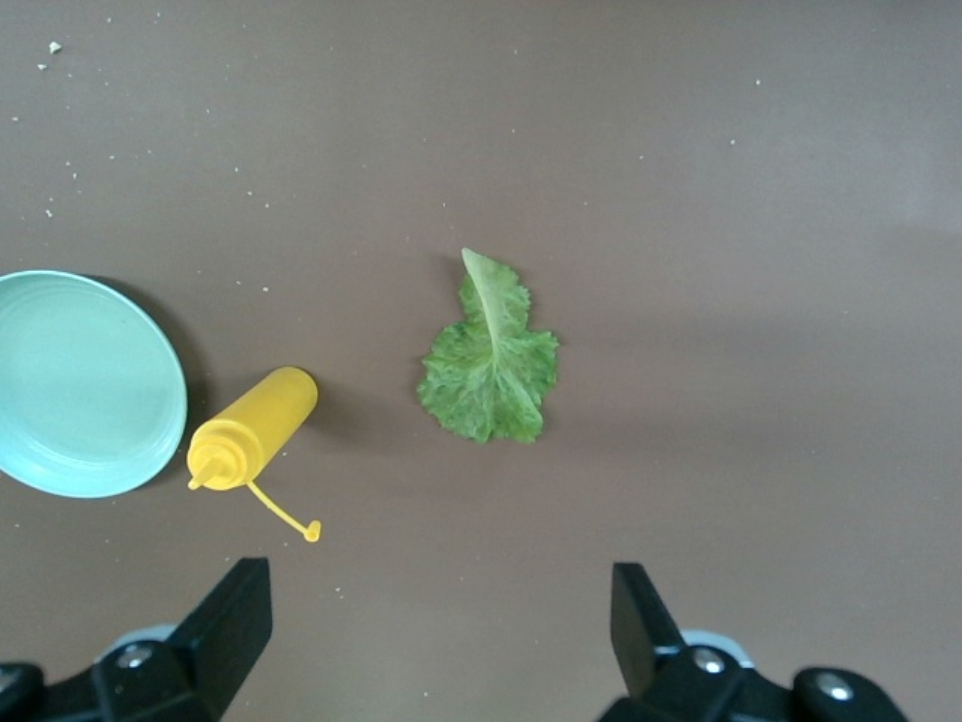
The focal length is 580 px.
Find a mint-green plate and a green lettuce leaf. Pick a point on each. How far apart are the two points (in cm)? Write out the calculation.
Mint-green plate: at (92, 376), depth ≈ 49.7 cm
Green lettuce leaf: at (492, 369), depth ≈ 48.3 cm
Difference across the image ≈ 34.4 cm
Depth difference = 49.7 - 48.3 = 1.4 cm
Straight-line distance = √(difference across the image² + depth difference²) = √(34.4² + 1.4²) = 34.4 cm
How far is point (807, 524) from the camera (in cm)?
54.9
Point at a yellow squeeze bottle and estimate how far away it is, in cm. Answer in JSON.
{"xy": [232, 447], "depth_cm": 36.3}
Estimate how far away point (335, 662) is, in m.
0.590
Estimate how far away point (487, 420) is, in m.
0.504
